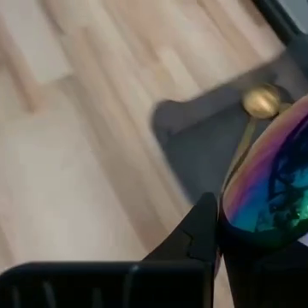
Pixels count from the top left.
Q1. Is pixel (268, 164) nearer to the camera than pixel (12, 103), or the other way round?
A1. pixel (268, 164)

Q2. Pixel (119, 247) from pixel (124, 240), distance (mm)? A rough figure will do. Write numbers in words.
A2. nine millimetres

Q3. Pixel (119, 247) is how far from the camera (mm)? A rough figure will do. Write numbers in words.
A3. two hundred eighty-one millimetres

